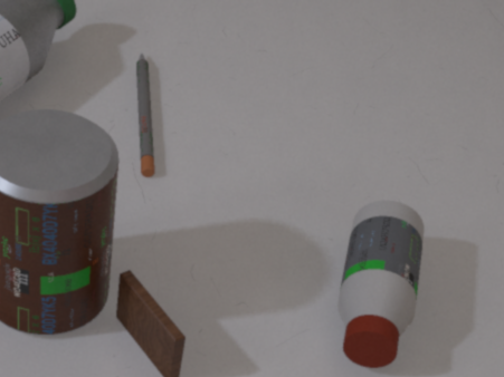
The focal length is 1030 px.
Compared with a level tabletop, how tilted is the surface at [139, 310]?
90 deg
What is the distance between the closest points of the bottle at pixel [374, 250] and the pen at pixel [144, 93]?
136 mm
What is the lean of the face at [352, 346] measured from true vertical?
0 deg
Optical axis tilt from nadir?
50 deg
